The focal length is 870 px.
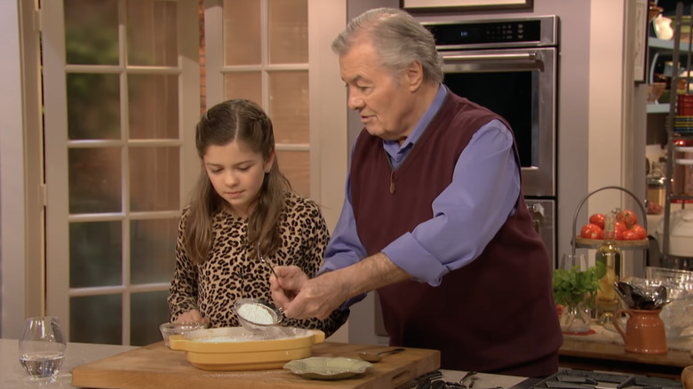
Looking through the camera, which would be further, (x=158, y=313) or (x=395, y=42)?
(x=158, y=313)

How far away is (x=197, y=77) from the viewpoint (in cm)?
438

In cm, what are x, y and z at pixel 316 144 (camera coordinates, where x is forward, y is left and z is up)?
(415, 14, 24)

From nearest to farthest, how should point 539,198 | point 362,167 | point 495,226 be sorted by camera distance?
point 495,226 → point 362,167 → point 539,198

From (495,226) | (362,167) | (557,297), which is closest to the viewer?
(495,226)

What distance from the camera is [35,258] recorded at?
160 inches

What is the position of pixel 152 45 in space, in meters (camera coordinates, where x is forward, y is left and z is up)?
(4.33, 0.96, 0.74)

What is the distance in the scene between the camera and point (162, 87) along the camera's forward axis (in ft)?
14.3

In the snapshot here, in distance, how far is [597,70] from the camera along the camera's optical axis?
3900 mm

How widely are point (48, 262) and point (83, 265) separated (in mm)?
176

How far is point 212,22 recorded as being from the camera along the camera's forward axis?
14.2 ft

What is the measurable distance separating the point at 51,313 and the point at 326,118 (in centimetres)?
162

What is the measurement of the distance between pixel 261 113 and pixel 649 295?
1158 mm

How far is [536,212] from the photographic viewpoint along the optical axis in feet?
13.0

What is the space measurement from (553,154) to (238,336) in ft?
8.30

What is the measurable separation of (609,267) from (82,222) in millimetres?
2522

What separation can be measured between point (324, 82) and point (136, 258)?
1.29 m

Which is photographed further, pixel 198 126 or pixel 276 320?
pixel 198 126

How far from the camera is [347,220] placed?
2.03 metres

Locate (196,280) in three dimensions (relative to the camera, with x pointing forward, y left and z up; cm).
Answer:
(228, 39, -22)

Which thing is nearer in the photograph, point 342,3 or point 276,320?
point 276,320

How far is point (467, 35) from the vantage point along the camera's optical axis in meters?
3.99

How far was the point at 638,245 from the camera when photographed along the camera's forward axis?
3055 mm
